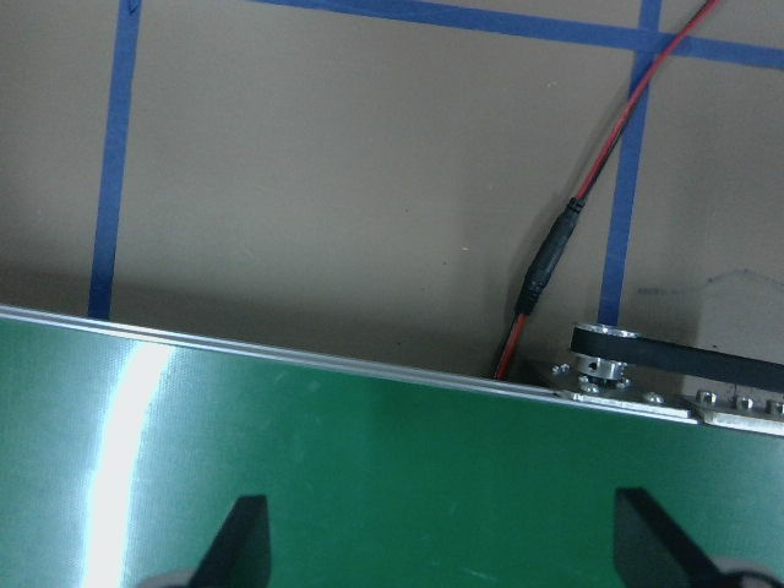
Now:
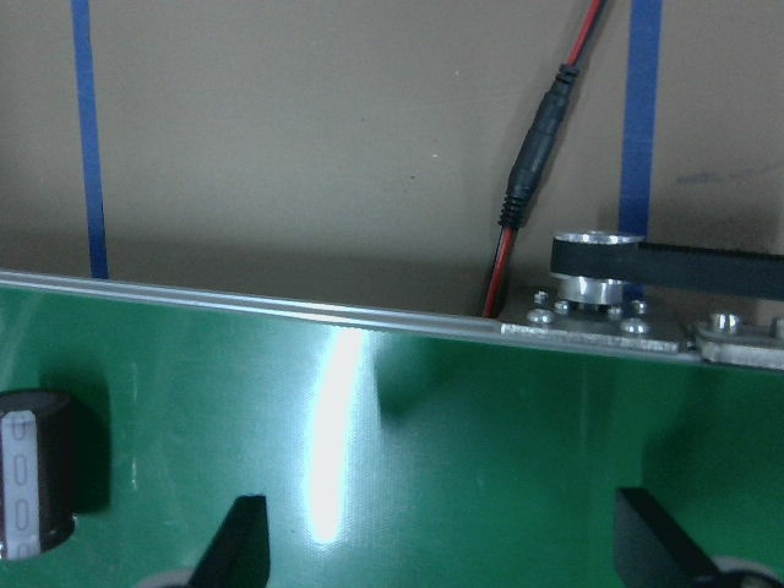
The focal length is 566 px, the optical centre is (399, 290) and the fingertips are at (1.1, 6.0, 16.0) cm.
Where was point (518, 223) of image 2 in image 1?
[531, 310]
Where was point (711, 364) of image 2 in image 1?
[706, 426]
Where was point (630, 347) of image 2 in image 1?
[652, 412]
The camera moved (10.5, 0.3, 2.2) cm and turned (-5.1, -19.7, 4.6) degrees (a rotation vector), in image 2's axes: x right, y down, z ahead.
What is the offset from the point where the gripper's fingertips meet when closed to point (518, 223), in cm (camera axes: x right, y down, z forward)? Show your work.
Match in image 1: (531, 310)
Lens distortion: small
Corrected for the turn = (531, 310) rotated by (5.1, 19.7, -4.6) degrees = (764, 237)
Shift in x = 764 - 518 = 246 px
Pixels from centre = 764 - 399 = 365 px
Depth = (focal length * move right - pixels from centre * move ahead) / shift = (566 * 10.5 - 365 * 2.2) / 246 = (5943 - 803) / 246 = 5140 / 246 = 20.9 cm
Right of the camera = (x - centre x) * depth / focal length = (518 - 399) * 20.9 / 566 = 4.4 cm
Down from the camera = (y - centre y) * depth / focal length = (223 - 290) * 20.9 / 566 = -2.5 cm
From the fingertips = (right, down, depth) - fingertips = (4.4, -2.5, 20.9) - (1.1, 6.0, 16.0) = (3.3, -8.5, 4.9) cm
Would closing now pinch that exact spot? no
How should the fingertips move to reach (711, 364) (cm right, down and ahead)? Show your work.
Match in image 1: (706, 426)
Lens distortion: small
Corrected for the turn = (706, 426) rotated by (5.1, 19.7, -4.6) degrees = (1033, 366)
Shift in x = 1033 - 711 = 322 px
Pixels from centre = 1033 - 399 = 634 px
Depth = (focal length * move right - pixels from centre * move ahead) / shift = (566 * 10.5 - 634 * 2.2) / 322 = (5943 - 1394.8) / 322 = 4548.2 / 322 = 14.1 cm
Right of the camera = (x - centre x) * depth / focal length = (711 - 399) * 14.1 / 566 = 7.8 cm
Down from the camera = (y - centre y) * depth / focal length = (364 - 290) * 14.1 / 566 = 1.8 cm
From the fingertips = (right, down, depth) - fingertips = (7.8, 1.8, 14.1) - (1.1, 6.0, 16.0) = (6.7, -4.2, -1.9) cm
Would closing now pinch that exact spot? no
